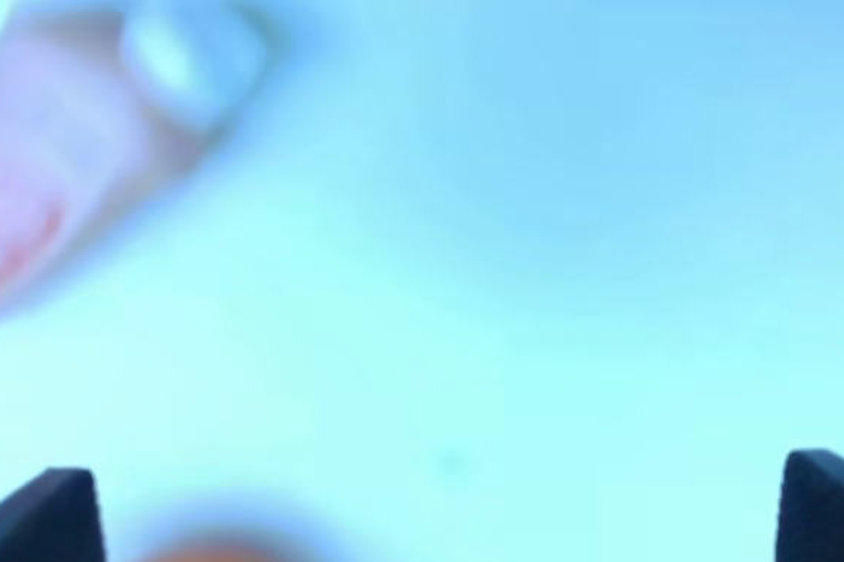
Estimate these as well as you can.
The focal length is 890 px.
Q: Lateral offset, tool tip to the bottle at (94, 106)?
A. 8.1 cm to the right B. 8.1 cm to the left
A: B. 8.1 cm to the left
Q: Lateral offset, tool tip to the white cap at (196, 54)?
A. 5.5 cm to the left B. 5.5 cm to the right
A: A. 5.5 cm to the left
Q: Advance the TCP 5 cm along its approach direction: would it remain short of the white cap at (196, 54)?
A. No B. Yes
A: B. Yes
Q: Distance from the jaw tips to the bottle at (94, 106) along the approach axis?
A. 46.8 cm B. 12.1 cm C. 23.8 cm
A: B. 12.1 cm
